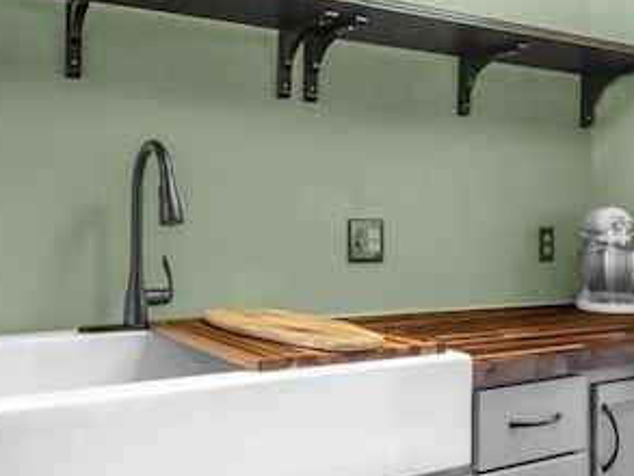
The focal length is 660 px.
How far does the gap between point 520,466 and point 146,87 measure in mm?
1094

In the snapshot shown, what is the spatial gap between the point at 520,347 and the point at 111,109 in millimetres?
992

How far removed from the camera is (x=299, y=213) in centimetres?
171

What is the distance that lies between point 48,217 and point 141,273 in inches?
9.3

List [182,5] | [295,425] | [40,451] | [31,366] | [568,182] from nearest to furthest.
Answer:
[40,451] → [295,425] → [31,366] → [182,5] → [568,182]

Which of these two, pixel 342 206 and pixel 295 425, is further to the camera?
pixel 342 206

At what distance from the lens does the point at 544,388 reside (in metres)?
1.37

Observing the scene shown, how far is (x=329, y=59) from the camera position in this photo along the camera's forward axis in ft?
5.81

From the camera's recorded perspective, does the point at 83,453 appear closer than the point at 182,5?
Yes

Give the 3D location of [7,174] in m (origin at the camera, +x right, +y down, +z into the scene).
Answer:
(-0.64, -0.13, 1.29)

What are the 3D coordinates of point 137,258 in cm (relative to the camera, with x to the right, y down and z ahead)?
(-37, 4, 133)

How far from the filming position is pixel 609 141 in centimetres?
233

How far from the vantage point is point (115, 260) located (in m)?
1.42

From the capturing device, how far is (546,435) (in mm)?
1367

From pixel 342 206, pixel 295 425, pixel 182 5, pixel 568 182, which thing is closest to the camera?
pixel 295 425

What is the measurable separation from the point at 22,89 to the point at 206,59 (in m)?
0.44

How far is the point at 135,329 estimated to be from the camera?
52.6 inches

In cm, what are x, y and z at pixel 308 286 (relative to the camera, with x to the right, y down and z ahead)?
(-3, 12, 171)

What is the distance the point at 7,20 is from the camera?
51.1 inches

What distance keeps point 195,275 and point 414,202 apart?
0.70 meters

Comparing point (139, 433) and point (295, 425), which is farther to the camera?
point (295, 425)

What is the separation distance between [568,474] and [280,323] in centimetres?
64

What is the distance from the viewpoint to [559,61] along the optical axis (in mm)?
2090
